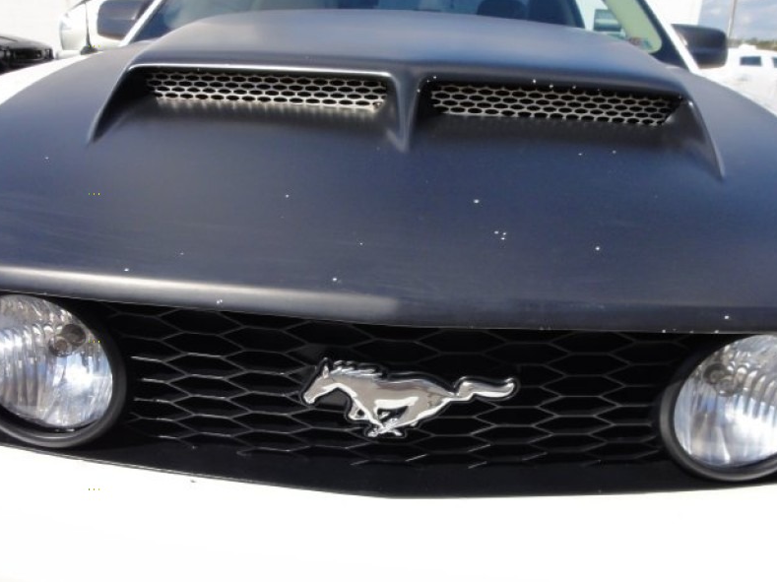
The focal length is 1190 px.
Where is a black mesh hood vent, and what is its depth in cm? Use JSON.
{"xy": [553, 103], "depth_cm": 149.3}
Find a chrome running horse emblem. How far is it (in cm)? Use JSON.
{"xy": [396, 394], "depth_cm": 126.7}
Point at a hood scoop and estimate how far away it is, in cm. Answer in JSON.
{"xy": [408, 75], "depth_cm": 142.4}
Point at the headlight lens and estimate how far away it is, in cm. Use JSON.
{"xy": [751, 408], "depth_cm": 129.8}
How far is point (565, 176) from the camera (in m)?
1.317
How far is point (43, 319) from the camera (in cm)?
128.8
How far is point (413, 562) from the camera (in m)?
1.213
